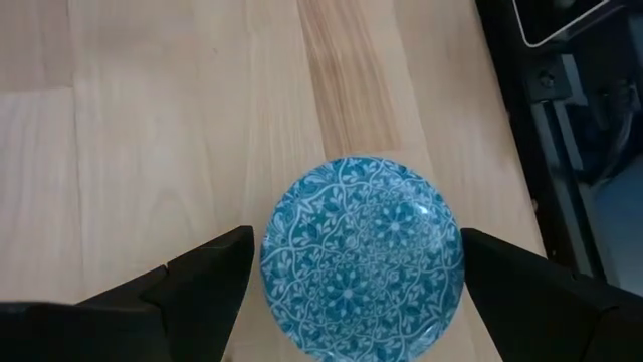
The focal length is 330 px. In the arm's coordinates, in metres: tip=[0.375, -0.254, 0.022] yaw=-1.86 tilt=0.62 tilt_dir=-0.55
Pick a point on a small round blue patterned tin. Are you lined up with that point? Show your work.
Small round blue patterned tin: at (363, 262)
Going straight down, the gripper lands at: (354, 241)
Offset right in the image ~ -0.001 m
Offset up in the image ~ -0.008 m
Image right, in the arm's axes = (cos(yaw), sin(yaw)) = (cos(-1.86), sin(-1.86)) = (-0.285, -0.958)
Image up, in the arm's axes = (-sin(yaw), cos(yaw)) = (0.958, -0.285)
Move = offset right * image right + offset up * image up = -0.001 * (-0.285, -0.958) + (-0.008) * (0.958, -0.285) = (-0.007, 0.003) m
Goal = tip + move = (0.375, -0.254) + (-0.007, 0.003) = (0.368, -0.251) m
Distance to move = sqrt((-0.007)**2 + 0.003**2) = 0.008 m
Lined up (within 0.02 m)? 0.008 < 0.02, so yes
